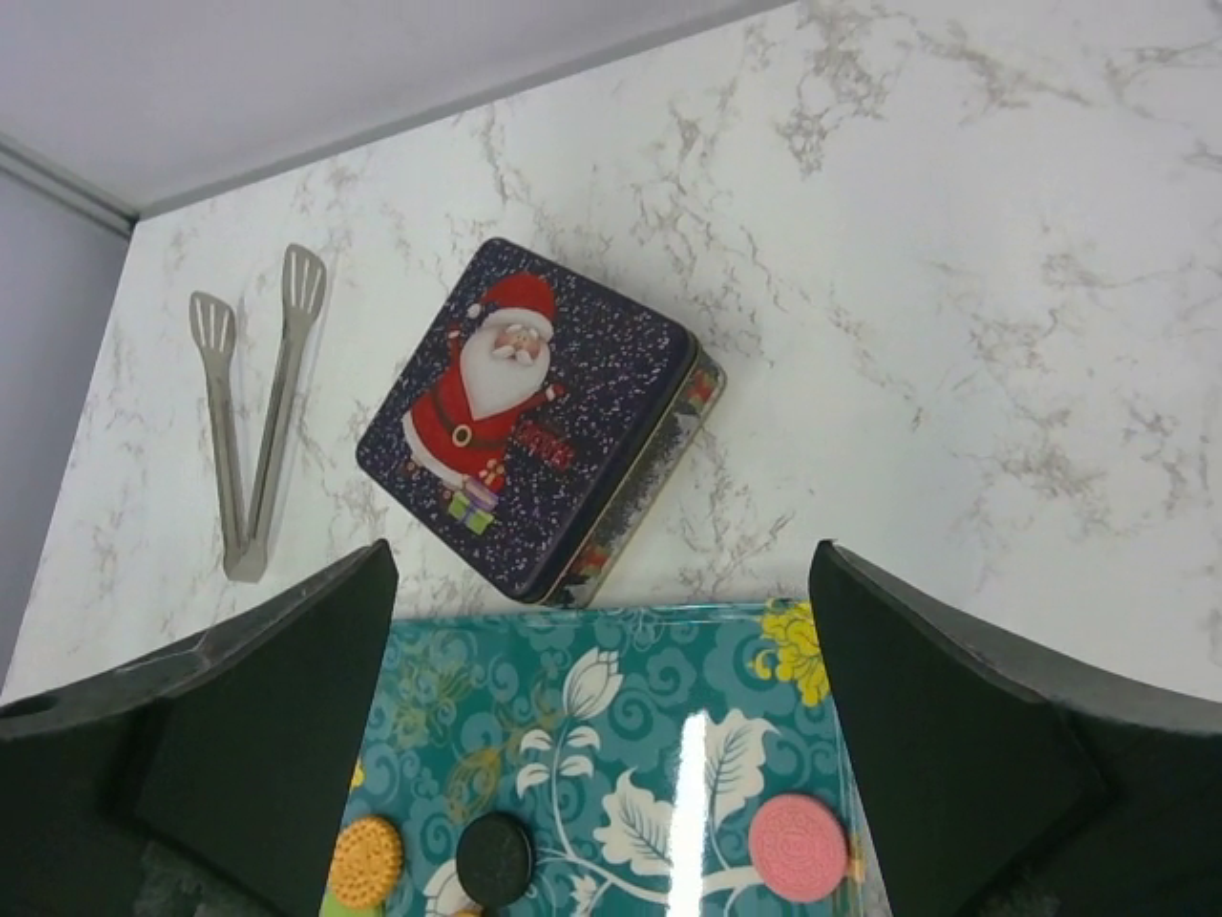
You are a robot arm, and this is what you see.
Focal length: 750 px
Prompt: Find the Santa lid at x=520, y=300 in the camera frame (x forward, y right, z down) and report its coordinates in mm.
Response: (436, -51, -93)

Prompt: What is the position of the orange cookie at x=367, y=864 in mm, measured from the camera along the axes x forward, y right, z down?
Response: (427, -139, 233)

